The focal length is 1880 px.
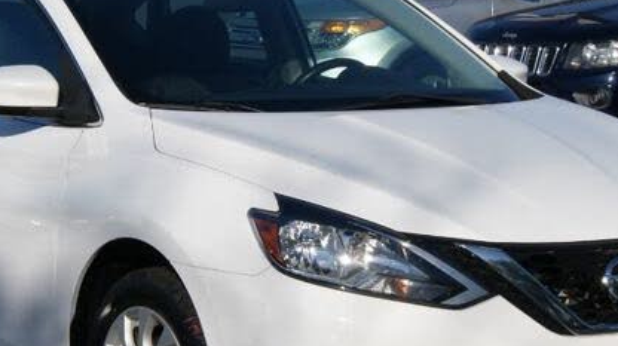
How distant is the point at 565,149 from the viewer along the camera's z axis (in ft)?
18.0

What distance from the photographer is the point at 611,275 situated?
4.96 metres

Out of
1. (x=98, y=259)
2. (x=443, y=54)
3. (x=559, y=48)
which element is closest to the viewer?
(x=98, y=259)

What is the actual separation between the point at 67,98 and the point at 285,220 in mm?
1139

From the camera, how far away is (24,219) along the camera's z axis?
18.7ft

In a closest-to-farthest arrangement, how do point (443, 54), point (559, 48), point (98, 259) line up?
point (98, 259) < point (443, 54) < point (559, 48)

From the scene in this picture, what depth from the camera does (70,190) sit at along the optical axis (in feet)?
18.2

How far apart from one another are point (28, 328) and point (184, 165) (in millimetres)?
891

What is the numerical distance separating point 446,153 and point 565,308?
639 millimetres

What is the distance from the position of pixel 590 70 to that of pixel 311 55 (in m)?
6.28

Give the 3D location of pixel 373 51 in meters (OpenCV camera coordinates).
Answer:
(0.22, -0.41, 6.36)

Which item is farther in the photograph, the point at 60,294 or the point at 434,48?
the point at 434,48

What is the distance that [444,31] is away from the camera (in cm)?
677

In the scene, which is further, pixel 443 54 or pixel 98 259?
pixel 443 54

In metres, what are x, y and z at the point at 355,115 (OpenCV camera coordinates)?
(0.14, -0.17, 5.65)

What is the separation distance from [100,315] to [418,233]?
1094 millimetres

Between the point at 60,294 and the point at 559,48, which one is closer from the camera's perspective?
the point at 60,294

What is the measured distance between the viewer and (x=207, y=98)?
18.8 feet

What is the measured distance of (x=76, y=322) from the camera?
5.55 metres

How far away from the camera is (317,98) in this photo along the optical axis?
19.1 ft

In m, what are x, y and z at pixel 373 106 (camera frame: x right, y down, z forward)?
(0.20, -0.21, 5.81)

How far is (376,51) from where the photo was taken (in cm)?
638

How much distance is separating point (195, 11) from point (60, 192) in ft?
2.98
